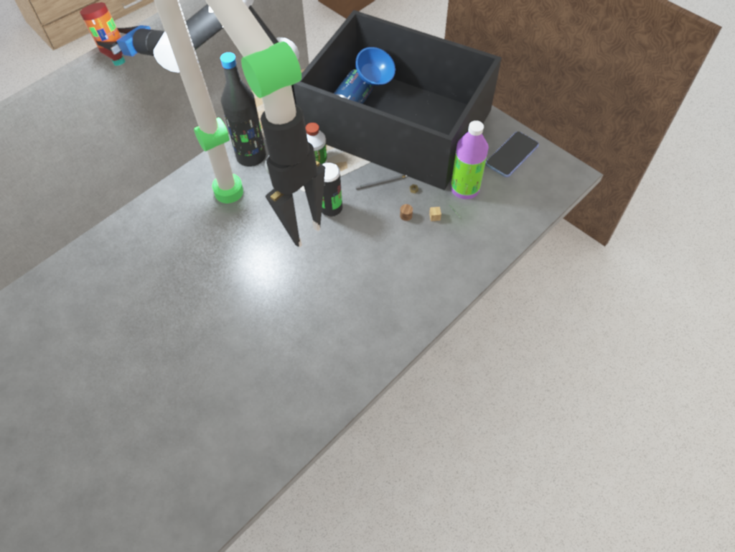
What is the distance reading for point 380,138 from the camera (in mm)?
1531

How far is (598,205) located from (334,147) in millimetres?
1001

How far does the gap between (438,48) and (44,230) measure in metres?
1.201

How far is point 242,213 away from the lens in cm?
154.2

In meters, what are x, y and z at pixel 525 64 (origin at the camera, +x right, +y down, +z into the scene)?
(0.485, -0.648, 2.008)

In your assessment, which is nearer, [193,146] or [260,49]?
[260,49]

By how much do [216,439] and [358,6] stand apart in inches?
89.55

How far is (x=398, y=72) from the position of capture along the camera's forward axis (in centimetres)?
174.4

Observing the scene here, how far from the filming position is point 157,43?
147.7 cm

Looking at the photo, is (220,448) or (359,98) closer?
(220,448)

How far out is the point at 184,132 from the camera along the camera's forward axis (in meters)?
2.034

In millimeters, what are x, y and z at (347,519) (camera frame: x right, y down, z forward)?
(-54, 669, 1805)

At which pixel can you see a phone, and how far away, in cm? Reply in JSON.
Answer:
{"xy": [512, 154], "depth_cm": 161.9}

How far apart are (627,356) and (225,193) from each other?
4.384 feet

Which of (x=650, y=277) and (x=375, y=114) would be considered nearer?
(x=375, y=114)

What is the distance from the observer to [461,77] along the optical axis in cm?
165.6

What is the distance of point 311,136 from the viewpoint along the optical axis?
1527 millimetres

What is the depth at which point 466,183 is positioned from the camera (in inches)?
59.38
